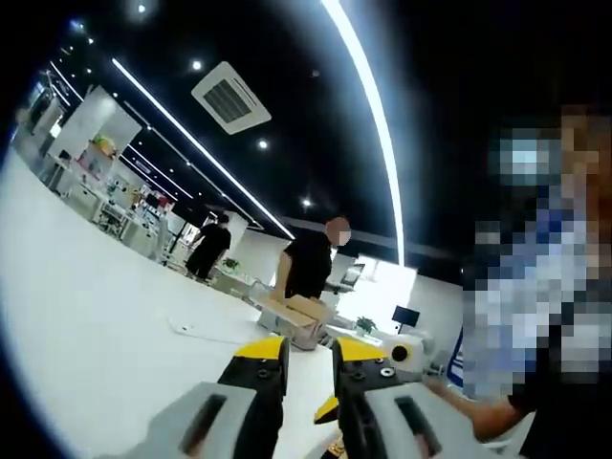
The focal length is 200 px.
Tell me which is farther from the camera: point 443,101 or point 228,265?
point 228,265

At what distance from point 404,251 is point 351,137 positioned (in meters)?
2.789

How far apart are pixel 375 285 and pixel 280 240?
3033mm

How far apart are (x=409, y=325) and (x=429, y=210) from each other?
2504 mm

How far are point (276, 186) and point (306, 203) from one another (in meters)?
0.706

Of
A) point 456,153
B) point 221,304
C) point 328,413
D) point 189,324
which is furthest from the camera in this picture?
point 456,153

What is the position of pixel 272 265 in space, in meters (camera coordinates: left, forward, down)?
(1.063, 5.726, 0.650)

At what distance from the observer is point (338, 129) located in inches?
86.86

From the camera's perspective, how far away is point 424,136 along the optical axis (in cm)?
175.0

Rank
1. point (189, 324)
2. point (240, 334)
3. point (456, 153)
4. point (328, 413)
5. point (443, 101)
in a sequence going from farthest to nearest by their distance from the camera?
point (456, 153) → point (443, 101) → point (240, 334) → point (189, 324) → point (328, 413)

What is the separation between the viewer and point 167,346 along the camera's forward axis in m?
0.231

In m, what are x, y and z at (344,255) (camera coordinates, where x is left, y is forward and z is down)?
(-1.011, 5.635, 0.368)

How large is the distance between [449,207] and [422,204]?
1.531ft

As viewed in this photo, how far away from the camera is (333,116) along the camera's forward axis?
80.06 inches

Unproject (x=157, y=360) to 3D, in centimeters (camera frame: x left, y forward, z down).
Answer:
(20.5, 17.9, 15.8)

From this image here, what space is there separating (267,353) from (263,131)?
313.7 cm

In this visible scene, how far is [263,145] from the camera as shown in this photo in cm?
294.2

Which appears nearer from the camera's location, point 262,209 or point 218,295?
point 218,295

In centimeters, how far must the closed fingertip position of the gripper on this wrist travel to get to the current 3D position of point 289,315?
58.6

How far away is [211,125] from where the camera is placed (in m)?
2.696

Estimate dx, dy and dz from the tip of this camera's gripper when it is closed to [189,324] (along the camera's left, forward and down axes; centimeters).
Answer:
(27.0, 25.2, 13.7)

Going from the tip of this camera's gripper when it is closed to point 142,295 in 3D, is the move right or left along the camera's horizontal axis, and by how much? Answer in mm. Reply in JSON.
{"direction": "left", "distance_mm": 393}

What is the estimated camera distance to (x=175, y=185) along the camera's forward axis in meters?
5.817

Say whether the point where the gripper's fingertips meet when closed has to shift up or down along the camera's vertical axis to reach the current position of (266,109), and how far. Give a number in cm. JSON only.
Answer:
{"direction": "up", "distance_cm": 151.8}

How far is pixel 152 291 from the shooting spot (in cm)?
41.7

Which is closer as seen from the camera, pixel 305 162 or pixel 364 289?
pixel 305 162

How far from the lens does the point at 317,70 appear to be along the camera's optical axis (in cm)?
149.6
